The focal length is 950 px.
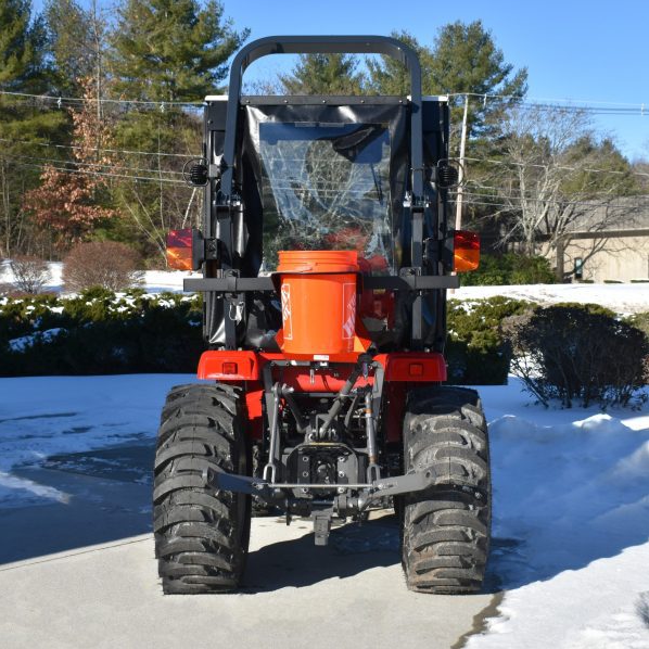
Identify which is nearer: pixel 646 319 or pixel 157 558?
pixel 157 558

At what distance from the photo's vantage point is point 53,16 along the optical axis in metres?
48.8

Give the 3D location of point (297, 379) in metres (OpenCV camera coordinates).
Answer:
(-0.14, 0.28, 4.86)

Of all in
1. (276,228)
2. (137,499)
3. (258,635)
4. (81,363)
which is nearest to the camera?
(258,635)

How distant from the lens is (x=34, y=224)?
4384 cm

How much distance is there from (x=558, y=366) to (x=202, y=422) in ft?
20.9

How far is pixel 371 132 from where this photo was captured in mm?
5176

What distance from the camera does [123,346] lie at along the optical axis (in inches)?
567

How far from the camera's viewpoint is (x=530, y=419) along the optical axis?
9.55m

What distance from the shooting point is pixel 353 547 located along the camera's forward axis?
567cm

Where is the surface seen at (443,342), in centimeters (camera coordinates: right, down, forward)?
(68, 10, 543)

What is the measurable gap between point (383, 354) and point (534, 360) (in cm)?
647

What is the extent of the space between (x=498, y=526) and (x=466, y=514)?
158cm

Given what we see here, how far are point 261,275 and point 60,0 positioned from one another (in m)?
48.3

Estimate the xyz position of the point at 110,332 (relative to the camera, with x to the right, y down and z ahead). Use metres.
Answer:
(-3.22, 0.12, 14.30)

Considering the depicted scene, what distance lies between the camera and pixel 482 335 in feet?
48.3

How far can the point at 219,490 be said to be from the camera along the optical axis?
4496 mm

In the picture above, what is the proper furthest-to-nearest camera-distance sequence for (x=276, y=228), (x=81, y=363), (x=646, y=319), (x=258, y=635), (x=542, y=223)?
(x=542, y=223) → (x=646, y=319) → (x=81, y=363) → (x=276, y=228) → (x=258, y=635)

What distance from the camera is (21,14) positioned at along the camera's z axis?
1741 inches

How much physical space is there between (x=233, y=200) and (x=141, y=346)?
9.83m

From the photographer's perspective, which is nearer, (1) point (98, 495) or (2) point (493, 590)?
(2) point (493, 590)

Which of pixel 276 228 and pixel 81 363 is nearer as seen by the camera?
pixel 276 228

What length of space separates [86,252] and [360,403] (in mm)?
24969
